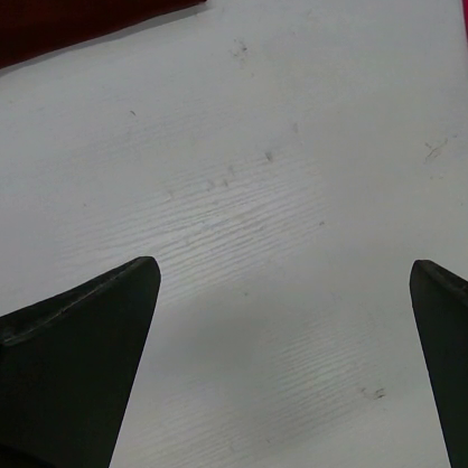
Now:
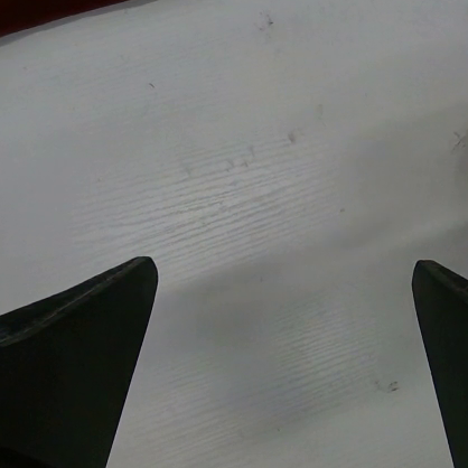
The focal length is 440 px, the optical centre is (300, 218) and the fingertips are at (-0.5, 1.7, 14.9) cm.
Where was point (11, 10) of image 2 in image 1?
out of view
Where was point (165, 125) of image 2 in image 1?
[147, 150]
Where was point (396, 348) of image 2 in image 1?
[380, 355]
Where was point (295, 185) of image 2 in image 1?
[274, 201]
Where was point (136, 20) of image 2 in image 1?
[117, 52]
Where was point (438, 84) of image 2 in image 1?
[409, 98]
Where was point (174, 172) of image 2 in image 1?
[157, 195]
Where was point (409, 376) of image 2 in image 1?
[395, 382]
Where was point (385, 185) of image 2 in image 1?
[363, 197]
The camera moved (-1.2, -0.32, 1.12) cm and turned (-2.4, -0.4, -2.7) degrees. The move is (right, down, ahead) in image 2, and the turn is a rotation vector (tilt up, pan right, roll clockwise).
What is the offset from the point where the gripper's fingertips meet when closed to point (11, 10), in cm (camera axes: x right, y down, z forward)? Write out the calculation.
In image 1: out of view, so can't triangulate
Depth ≈ 26.7 cm
Right of the camera ≈ -17.8 cm
Down from the camera ≈ -12.8 cm
From the fingertips = (right, down, depth) − fingertips = (-17.8, -12.8, 26.7) − (-0.5, 1.7, 14.9) = (-17.3, -14.5, 11.8) cm
Between the fingers? no
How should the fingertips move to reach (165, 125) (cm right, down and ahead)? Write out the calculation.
In image 1: (147, 150)
Lens distortion: small
Without the rotation = (147, 150) rotated by (2.4, 0.4, 2.7) degrees = (153, 124)
Disparity in x = 153 − 165 = -12 px
Pixels from centre = 153 − 300 = -147 px
Depth = (focal length × move right − pixels from centre × move ahead) ÷ disparity = (440 × (-1.2) − (-147) × 1.12) ÷ (-12) = (-528 − (-164.64)) ÷ (-12) = -363.36 ÷ (-12) = 30.3 cm
Right of the camera = (x − centre x) × depth ÷ focal length = (165 − 300) × 30.3 ÷ 440 = -9.3 cm
Down from the camera = (y − centre y) × depth ÷ focal length = (125 − 218) × 30.3 ÷ 440 = -6.4 cm
From the fingertips = (right, down, depth) − fingertips = (-9.3, -6.4, 30.3) − (-0.5, 1.7, 14.9) = (-8.8, -8.1, 15.4) cm
Between the fingers? no
